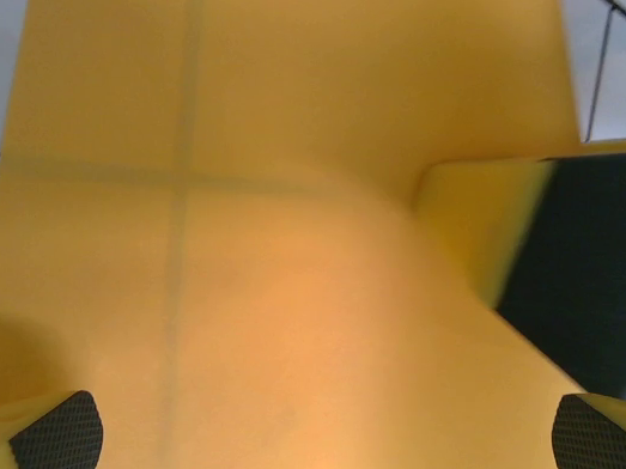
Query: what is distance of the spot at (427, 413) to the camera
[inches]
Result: about 7.2 in
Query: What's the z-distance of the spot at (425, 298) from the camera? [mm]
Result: about 171 mm
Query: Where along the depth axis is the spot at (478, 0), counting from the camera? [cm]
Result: about 16.2 cm
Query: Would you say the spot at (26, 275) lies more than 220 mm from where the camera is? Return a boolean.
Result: false
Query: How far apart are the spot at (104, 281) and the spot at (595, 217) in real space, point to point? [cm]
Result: about 10.4 cm
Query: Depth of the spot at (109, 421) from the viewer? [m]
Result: about 0.109 m
